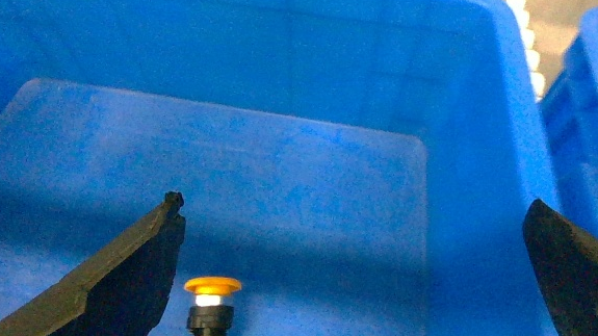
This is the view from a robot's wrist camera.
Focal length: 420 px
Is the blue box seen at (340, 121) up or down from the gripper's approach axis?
Down.
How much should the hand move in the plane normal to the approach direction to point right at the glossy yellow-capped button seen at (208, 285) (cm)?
8.4 centimetres to the left, 16.7 centimetres down.
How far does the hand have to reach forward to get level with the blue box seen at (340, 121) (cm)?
26.5 centimetres.
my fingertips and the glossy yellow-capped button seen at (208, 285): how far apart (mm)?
215 millimetres.
